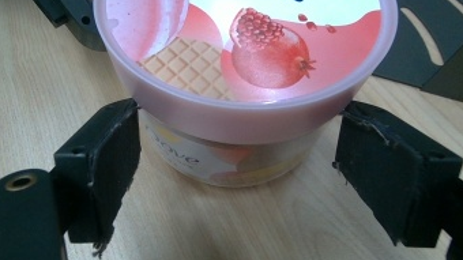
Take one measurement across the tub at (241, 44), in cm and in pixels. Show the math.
Actual size ≈ 6.5 cm
Opposite edges: (113, 63), (377, 63)
Size in the image = 377 - 113 = 264 px
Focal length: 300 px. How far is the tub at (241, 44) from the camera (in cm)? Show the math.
Depth = focal length * actual size / size in the image = 300 * 6.5 / 264 = 7.4 cm
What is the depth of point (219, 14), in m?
0.080
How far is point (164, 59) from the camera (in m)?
0.074
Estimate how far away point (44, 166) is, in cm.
14.7
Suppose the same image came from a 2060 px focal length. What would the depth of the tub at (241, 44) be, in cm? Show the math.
Depth = focal length * actual size / size in the image = 2060 * 6.5 / 264 = 50.7 cm
